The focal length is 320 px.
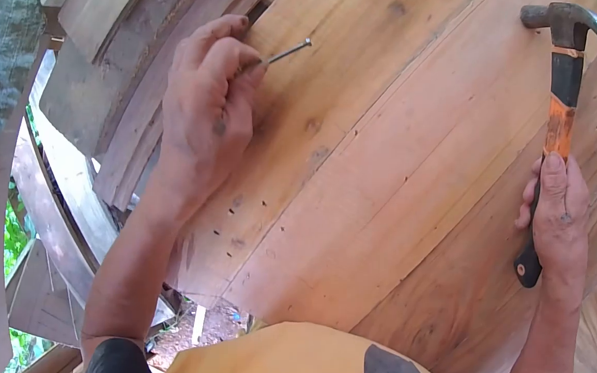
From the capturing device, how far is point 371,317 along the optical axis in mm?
355

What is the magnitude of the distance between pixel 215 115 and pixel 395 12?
0.619 ft

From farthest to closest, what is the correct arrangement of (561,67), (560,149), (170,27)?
(170,27) → (560,149) → (561,67)

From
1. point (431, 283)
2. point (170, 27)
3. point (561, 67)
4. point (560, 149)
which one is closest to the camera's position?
point (561, 67)

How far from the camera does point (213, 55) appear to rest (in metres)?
0.220

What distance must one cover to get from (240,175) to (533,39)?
0.346 meters

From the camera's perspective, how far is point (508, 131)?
0.280 metres

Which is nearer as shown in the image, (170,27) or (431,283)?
(170,27)

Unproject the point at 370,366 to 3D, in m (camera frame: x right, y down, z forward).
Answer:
(0.064, 0.172, 0.263)

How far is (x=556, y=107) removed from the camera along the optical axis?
0.221 m

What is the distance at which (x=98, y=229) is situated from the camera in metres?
0.728

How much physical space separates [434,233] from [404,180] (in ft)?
0.234

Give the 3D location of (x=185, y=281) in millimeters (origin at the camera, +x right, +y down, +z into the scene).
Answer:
(-140, 109, 357)

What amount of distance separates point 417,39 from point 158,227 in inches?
11.40

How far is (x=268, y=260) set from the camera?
340 millimetres

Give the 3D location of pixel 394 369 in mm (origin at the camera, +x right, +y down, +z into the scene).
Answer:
(90, 181, 268)

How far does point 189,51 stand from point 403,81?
19.2 centimetres

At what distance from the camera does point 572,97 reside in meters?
0.202

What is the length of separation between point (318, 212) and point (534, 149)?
253 mm

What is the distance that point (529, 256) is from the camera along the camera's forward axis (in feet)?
0.932

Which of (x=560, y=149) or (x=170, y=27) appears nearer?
(x=560, y=149)

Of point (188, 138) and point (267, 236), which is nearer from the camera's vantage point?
point (188, 138)

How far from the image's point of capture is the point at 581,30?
0.170 metres
